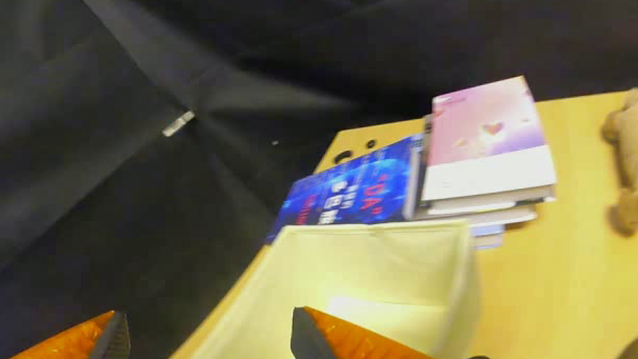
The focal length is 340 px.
> Could you estimate how far the spot at x=412, y=236 is from the camera?
[a] 18.2 centimetres [b] 31.1 centimetres
[b] 31.1 centimetres
> Identify the one closer to the camera: the spot at x=280, y=156 or the spot at x=410, y=74.
[a] the spot at x=280, y=156 [b] the spot at x=410, y=74
[b] the spot at x=410, y=74
> Tell me how far into the scene the spot at x=14, y=3 sits, measured from the camera.
[a] 123.2 centimetres [b] 29.1 centimetres [c] 59.9 centimetres [d] 253.7 centimetres
[c] 59.9 centimetres
> Is the spot at x=401, y=152 less than 70 centimetres out from the lens?
[a] No [b] Yes
[b] Yes
> How far off is the spot at x=412, y=236 from the spot at x=401, y=152?
[a] 16.8 centimetres [b] 42.3 centimetres [c] 26.7 centimetres
[c] 26.7 centimetres
> Please report the distance between the lens and the spot at x=19, y=281.
[a] 56.6 centimetres [b] 210.8 centimetres [c] 109.2 centimetres [d] 29.4 centimetres
[a] 56.6 centimetres
